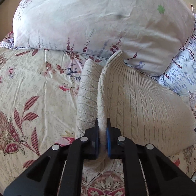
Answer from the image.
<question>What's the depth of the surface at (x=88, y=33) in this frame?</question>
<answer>Roughly 14.3 cm.</answer>
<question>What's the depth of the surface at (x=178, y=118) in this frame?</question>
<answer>Roughly 20.1 cm.</answer>
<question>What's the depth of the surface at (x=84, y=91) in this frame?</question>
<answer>Roughly 13.8 cm.</answer>
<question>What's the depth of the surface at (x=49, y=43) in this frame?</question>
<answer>Roughly 16.0 cm.</answer>
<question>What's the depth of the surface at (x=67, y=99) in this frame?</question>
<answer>Roughly 14.9 cm.</answer>
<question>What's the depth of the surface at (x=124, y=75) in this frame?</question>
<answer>Roughly 21.1 cm.</answer>
